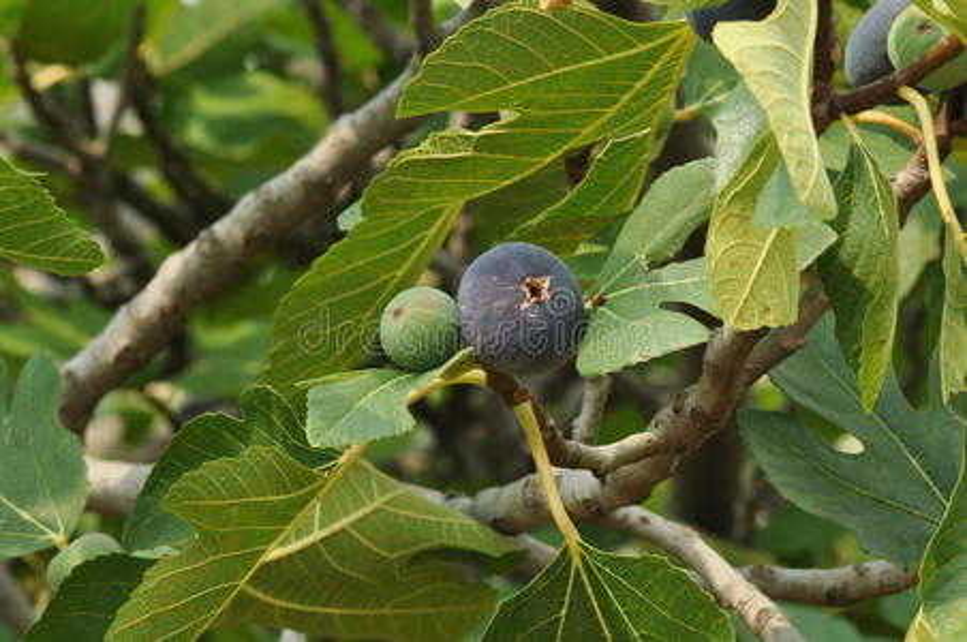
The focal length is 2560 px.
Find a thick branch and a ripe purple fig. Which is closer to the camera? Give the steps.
Thick branch: pixel (831, 583), depth ≈ 107.8 cm
Ripe purple fig: pixel (520, 309), depth ≈ 85.8 cm
Compare the depths: 85.8 < 107.8
Closer to the camera: ripe purple fig
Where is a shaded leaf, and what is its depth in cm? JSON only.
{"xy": [865, 270], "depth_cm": 85.8}
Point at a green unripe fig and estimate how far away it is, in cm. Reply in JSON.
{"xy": [420, 328], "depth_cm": 87.0}
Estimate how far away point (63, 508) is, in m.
1.082
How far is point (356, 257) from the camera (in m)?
0.971
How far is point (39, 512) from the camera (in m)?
1.081
